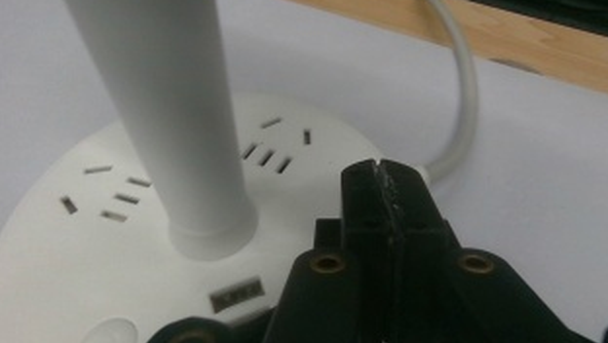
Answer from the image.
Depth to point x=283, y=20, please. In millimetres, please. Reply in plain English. The distance from the camera to point x=283, y=20 is 247mm.
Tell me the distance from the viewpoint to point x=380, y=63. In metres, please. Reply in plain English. The distance between the lens and point x=380, y=63 is 0.221m.
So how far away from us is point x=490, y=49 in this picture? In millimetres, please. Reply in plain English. Point x=490, y=49 appears at a camera distance of 267mm.
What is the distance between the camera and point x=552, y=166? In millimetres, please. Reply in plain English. The distance from the camera to point x=552, y=166 is 174mm.
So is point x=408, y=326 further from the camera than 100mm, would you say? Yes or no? no
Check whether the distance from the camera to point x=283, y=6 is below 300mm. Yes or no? yes
